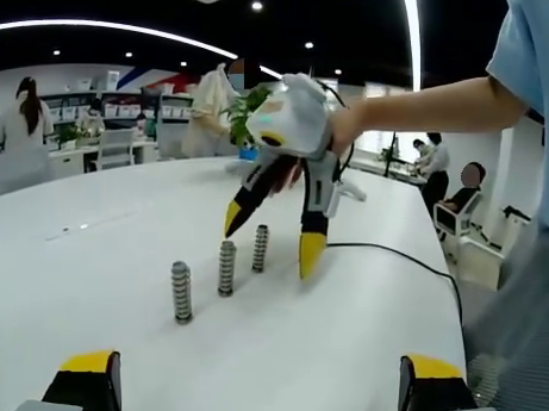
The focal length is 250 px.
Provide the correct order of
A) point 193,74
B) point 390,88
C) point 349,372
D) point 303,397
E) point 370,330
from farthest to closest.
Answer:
point 193,74 → point 390,88 → point 370,330 → point 349,372 → point 303,397

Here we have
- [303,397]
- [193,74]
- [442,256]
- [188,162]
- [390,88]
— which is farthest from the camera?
[193,74]

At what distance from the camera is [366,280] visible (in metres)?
0.305

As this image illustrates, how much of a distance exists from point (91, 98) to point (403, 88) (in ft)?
21.436

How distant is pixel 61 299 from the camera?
0.177 m

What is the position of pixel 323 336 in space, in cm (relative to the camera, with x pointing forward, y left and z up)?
(20.0, -4.5, -11.5)

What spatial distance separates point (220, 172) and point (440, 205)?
2.429 m

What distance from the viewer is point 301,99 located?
22.4cm

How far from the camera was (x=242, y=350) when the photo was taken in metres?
0.174

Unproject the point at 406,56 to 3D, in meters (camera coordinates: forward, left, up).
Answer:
(3.501, -2.357, 2.774)

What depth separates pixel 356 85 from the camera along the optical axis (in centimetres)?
508.9

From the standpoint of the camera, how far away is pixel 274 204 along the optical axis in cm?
59.9

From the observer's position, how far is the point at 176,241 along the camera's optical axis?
1.138ft

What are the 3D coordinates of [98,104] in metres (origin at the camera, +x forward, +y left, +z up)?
(4.047, 3.622, 2.301)

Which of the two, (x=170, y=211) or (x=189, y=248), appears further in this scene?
(x=170, y=211)

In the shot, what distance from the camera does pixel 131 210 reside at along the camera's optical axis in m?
0.456

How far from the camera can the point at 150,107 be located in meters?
3.760

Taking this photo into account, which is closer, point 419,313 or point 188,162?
point 419,313

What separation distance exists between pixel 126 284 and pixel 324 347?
213 millimetres

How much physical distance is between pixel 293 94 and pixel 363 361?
247mm

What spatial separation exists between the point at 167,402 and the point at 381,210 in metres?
0.717

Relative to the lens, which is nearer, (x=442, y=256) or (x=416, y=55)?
(x=442, y=256)

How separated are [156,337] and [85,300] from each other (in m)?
0.099
